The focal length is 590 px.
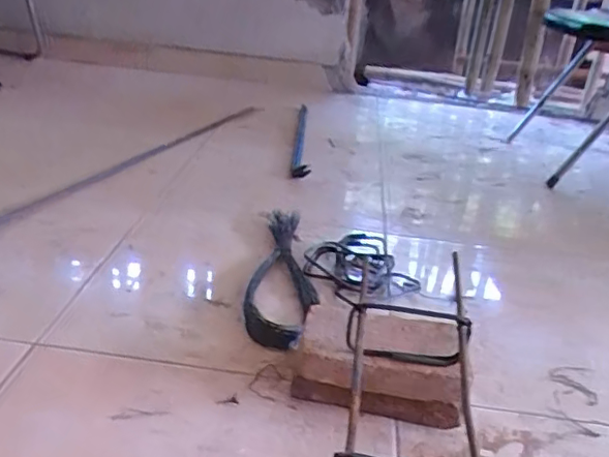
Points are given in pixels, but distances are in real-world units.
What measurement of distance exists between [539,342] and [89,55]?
4.662 feet

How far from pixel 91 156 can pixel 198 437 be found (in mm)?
1058

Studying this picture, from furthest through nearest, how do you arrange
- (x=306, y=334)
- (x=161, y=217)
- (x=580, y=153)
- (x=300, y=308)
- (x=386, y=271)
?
(x=580, y=153)
(x=161, y=217)
(x=386, y=271)
(x=300, y=308)
(x=306, y=334)

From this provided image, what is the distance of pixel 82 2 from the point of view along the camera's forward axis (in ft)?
5.392

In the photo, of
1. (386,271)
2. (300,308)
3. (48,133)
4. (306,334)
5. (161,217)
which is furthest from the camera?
(48,133)

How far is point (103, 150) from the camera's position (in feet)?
5.151

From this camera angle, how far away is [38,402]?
2.332 ft

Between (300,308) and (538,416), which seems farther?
(300,308)

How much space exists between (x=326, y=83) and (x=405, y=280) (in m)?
1.060

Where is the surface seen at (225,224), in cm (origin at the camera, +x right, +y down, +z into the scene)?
(-14.8, -0.7, 110.7)

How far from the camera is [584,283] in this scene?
115.3 centimetres

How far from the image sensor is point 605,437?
769 mm

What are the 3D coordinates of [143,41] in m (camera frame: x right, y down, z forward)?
(-0.452, -0.523, 1.646)

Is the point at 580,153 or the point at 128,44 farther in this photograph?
the point at 580,153

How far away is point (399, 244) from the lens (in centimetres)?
115.2

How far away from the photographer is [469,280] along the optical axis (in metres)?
1.121

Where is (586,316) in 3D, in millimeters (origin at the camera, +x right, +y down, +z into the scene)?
(513, 161, 1065)

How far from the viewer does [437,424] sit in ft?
2.492

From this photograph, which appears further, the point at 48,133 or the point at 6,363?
the point at 48,133

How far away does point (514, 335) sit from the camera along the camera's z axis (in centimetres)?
94.4

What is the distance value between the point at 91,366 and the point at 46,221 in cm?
37.1

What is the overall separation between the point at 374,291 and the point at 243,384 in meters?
0.322

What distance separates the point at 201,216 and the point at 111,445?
566mm
